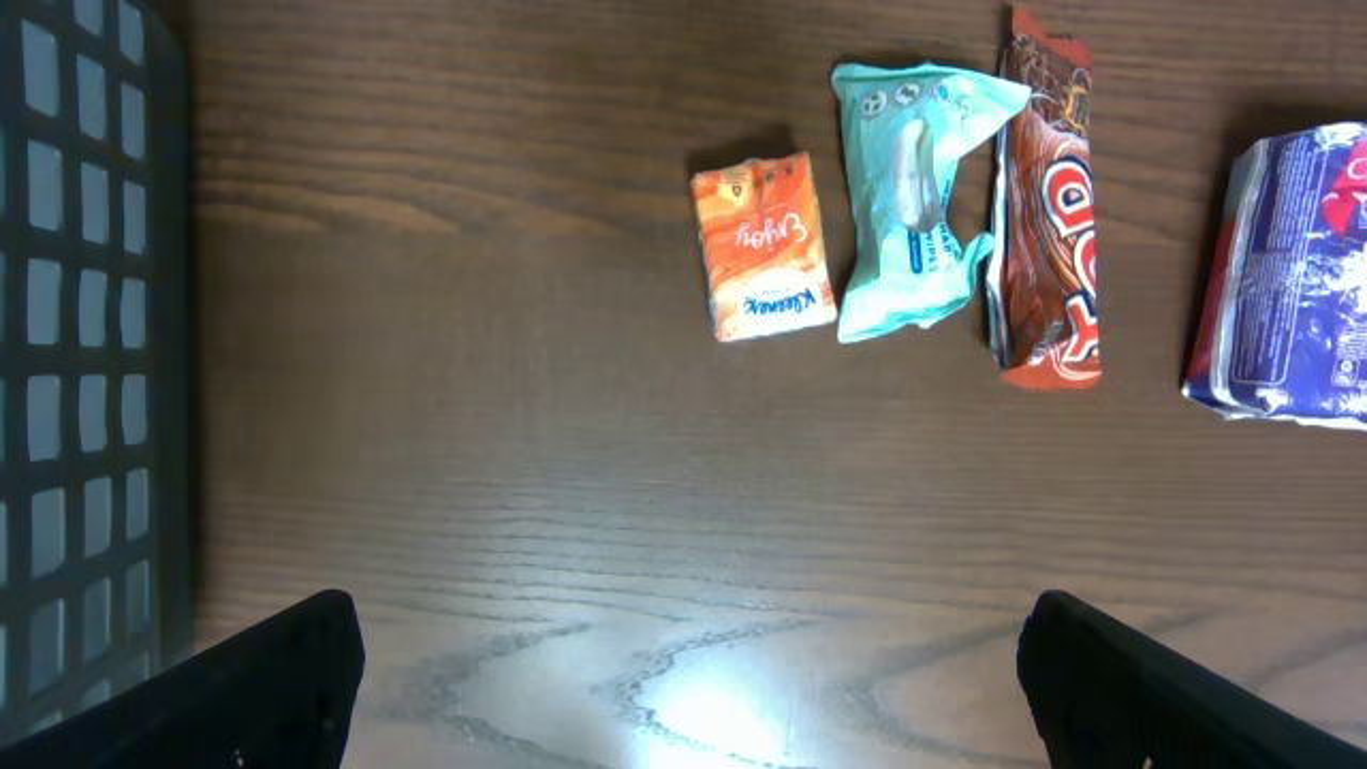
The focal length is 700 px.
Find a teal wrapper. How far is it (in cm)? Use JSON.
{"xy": [923, 110], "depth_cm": 28.4}
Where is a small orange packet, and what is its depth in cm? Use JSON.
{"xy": [752, 195], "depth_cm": 29.5}
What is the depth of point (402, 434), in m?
0.319
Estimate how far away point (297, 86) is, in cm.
31.3
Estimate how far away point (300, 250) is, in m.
0.315
